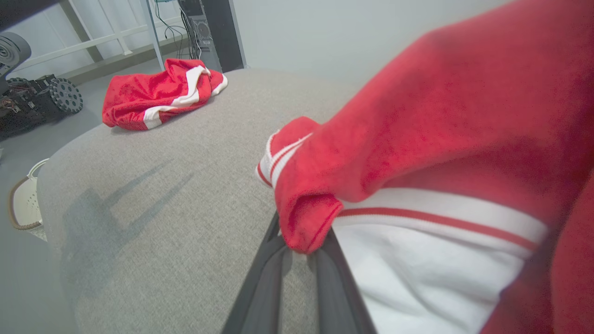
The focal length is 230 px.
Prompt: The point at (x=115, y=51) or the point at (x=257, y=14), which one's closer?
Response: the point at (x=257, y=14)

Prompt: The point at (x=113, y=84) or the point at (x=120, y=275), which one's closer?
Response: the point at (x=120, y=275)

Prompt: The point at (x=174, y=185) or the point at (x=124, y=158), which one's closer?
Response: the point at (x=174, y=185)

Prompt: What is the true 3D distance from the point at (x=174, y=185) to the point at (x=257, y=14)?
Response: 78.4 centimetres

